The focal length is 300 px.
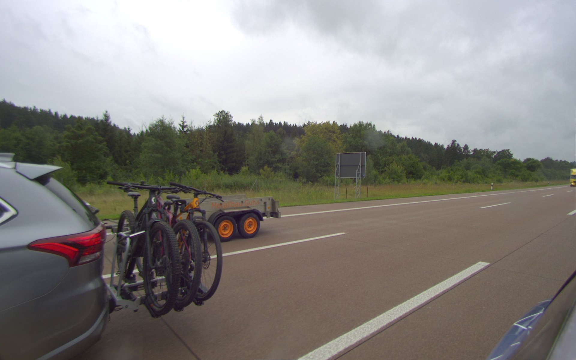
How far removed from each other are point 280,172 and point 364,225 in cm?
3030

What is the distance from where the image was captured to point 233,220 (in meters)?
7.17

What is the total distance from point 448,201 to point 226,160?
151 ft

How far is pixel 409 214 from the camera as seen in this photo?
39.8 ft

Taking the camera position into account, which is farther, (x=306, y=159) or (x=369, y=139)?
(x=369, y=139)

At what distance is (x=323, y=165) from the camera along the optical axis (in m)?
49.9

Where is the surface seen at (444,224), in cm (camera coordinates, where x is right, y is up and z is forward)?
(521, -150, 970)

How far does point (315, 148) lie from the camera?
151 ft

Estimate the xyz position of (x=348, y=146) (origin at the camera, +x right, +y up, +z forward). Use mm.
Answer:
(14832, 6672, 68665)

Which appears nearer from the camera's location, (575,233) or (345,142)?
(575,233)

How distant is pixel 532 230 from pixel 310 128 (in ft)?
163

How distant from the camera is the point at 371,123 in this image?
65.1 meters

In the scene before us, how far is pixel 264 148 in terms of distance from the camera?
45.0m

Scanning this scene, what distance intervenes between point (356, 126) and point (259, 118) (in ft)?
74.2

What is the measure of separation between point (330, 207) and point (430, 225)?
5980mm

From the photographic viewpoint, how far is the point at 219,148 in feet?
194

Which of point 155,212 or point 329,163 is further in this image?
point 329,163

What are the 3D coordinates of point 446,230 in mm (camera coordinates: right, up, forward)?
(4666, -1497, 8536)

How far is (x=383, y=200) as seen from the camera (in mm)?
20030

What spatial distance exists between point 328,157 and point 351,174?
23595 millimetres

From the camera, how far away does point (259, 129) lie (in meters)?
55.9

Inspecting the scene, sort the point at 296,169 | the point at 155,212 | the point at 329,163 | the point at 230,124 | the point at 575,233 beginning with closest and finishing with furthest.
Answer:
the point at 155,212 → the point at 575,233 → the point at 329,163 → the point at 296,169 → the point at 230,124

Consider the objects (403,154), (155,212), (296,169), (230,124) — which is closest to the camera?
(155,212)
